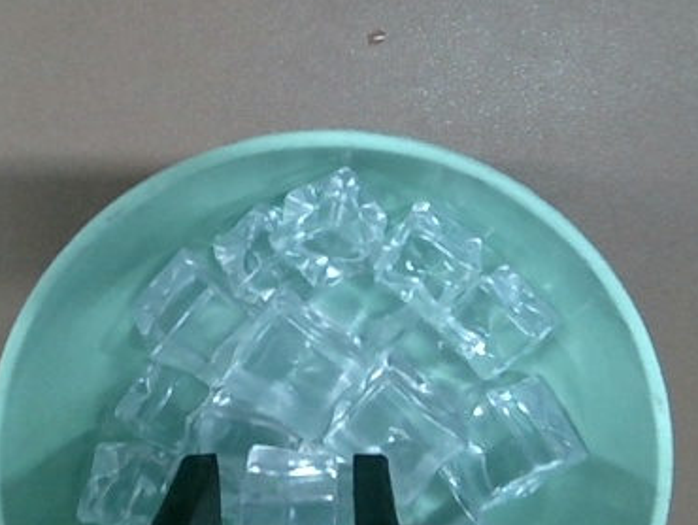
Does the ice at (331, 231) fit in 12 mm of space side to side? No.
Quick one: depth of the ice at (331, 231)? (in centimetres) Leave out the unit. 16.1
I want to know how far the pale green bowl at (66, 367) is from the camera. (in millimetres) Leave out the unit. 157
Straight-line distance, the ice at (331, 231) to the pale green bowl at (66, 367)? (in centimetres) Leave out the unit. 6.4
